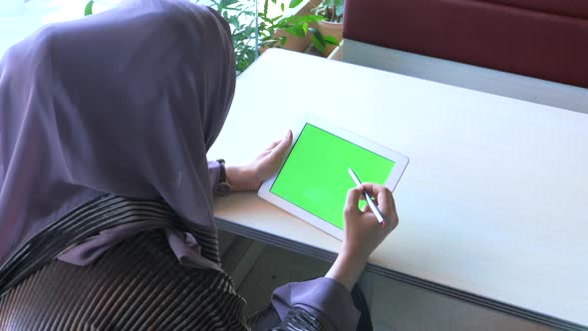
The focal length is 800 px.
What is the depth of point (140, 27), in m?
1.157
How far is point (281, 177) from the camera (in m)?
1.517
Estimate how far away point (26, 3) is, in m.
1.734
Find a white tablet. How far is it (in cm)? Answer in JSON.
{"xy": [328, 173], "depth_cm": 150.8}
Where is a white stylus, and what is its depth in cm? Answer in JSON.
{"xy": [368, 197], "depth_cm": 141.6}
